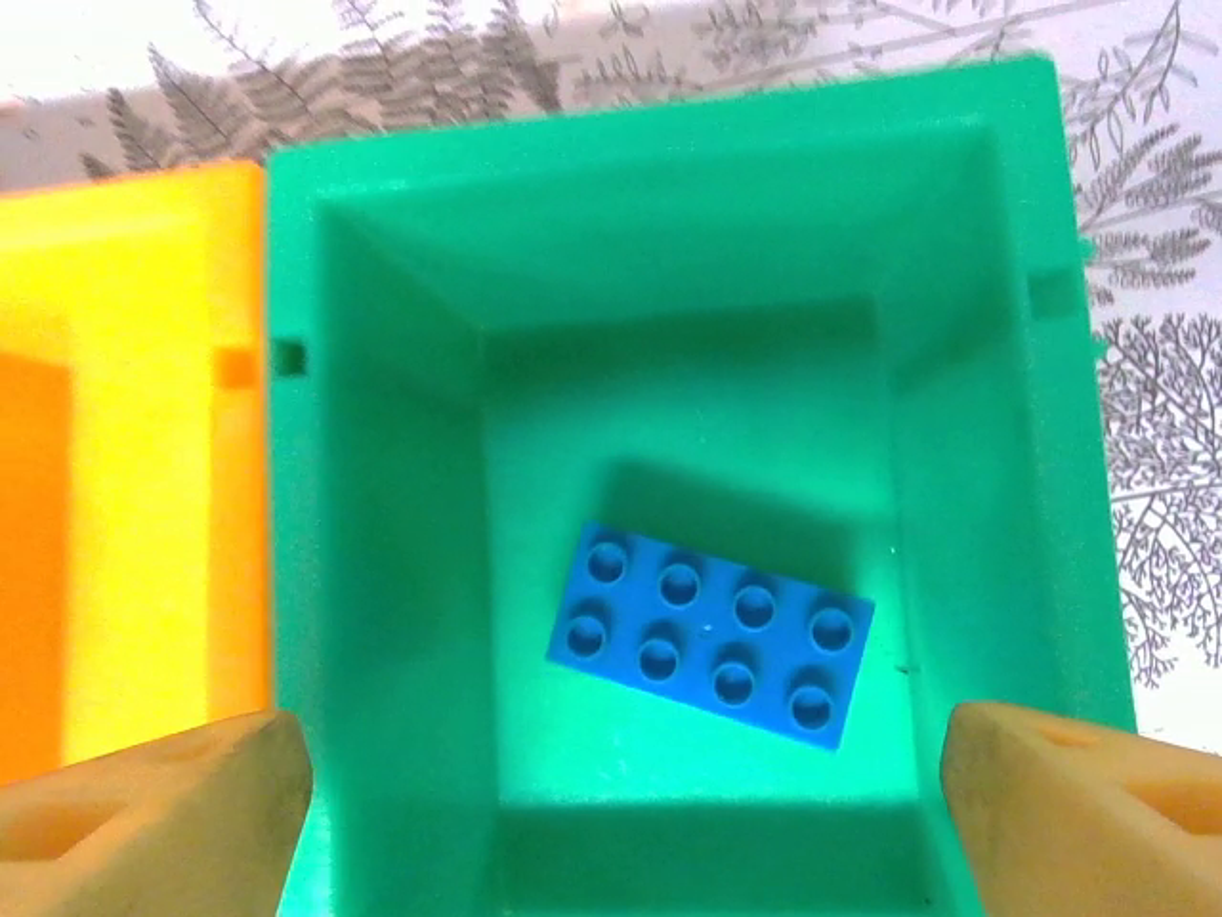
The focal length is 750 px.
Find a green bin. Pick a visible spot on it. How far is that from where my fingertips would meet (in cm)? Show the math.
Where the fingertips would meet: at (626, 742), depth ~ 9.3 cm
Green bin: at (384, 574), depth ~ 12.7 cm
Ahead = object depth - fingertip depth = 12.7 - 9.3 = 3.4 cm
Right of the fingertips ~ -4.1 cm
Down from the fingertips ~ -1.6 cm
Total distance = sqrt(ahead**2 + right**2 + down**2) = sqrt(3.4**2 + (-4.1)**2 + (-1.6)**2) = 5.6 cm
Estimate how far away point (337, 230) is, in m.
0.12
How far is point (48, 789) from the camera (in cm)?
7.1
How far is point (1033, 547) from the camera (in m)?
0.10
